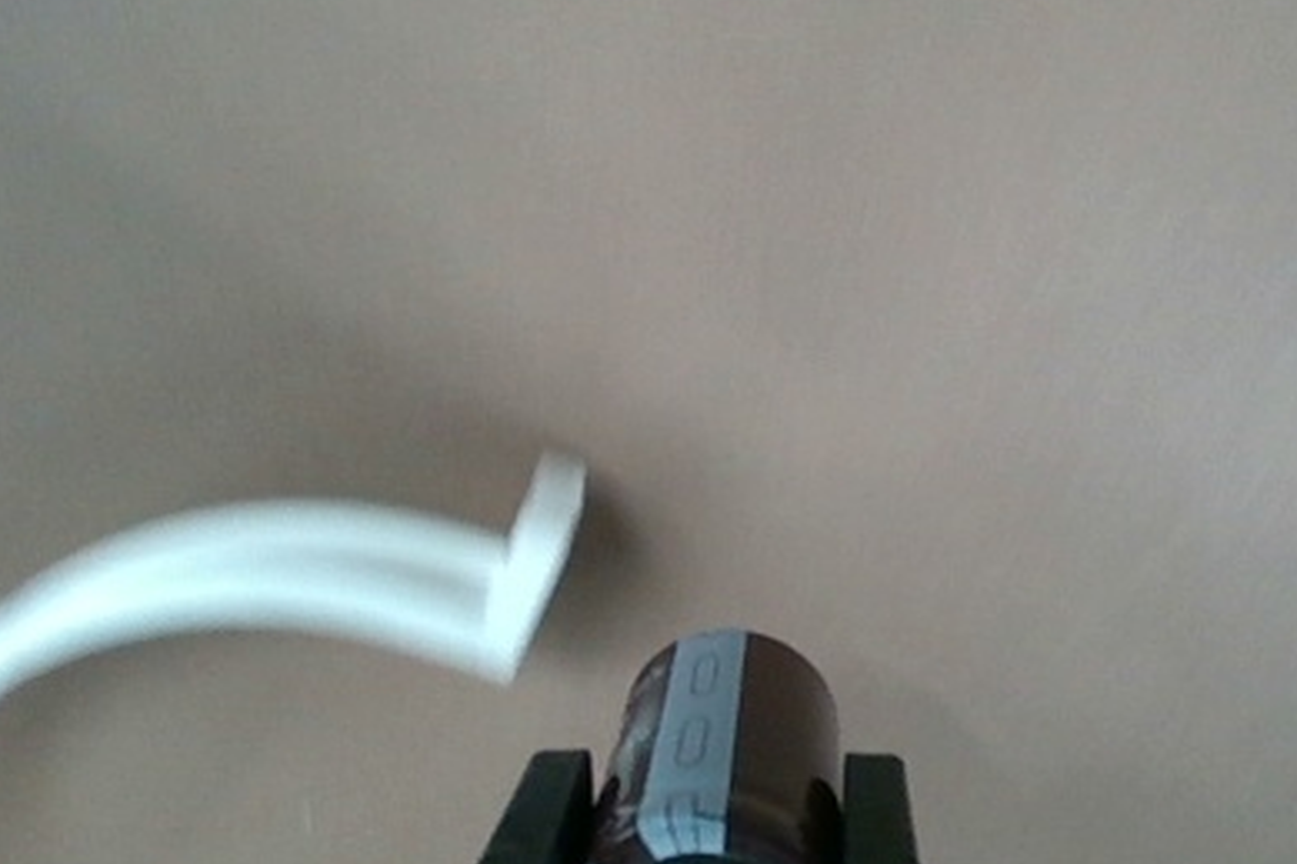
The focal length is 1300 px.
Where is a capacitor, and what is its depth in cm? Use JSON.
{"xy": [718, 825], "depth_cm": 13.1}
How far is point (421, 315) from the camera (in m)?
0.206
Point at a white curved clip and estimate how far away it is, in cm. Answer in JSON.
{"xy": [85, 605], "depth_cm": 18.7}
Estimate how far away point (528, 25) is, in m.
0.199
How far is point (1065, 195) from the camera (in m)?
0.208
